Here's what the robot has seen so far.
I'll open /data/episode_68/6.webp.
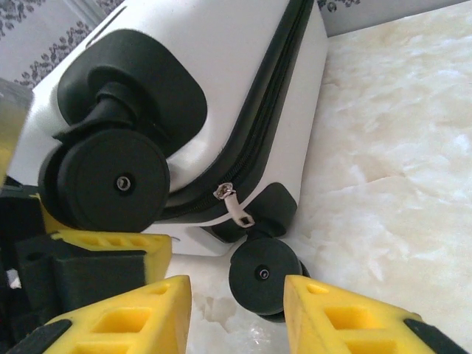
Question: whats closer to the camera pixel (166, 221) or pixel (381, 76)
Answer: Pixel (166, 221)

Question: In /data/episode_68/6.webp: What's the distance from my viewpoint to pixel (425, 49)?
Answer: 323 mm

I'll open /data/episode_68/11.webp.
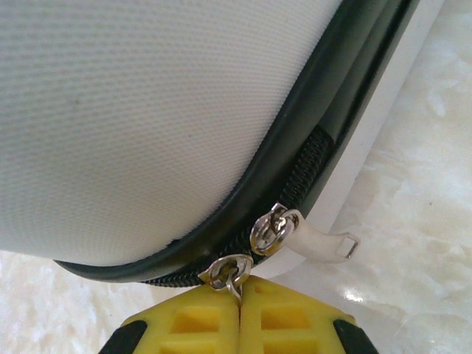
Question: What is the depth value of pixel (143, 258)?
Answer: 79 mm

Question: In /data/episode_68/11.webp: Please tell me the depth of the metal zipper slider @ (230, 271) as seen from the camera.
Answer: 80 mm

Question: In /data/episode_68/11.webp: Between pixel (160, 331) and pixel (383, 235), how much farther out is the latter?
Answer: 99 mm

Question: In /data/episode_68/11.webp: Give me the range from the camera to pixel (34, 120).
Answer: 45 mm

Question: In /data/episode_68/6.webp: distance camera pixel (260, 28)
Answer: 245 mm

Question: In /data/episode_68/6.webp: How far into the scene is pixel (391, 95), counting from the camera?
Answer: 312 mm

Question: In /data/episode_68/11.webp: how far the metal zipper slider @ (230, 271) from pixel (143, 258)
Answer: 24 mm

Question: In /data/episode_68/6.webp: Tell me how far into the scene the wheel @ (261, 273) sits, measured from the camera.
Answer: 213 mm

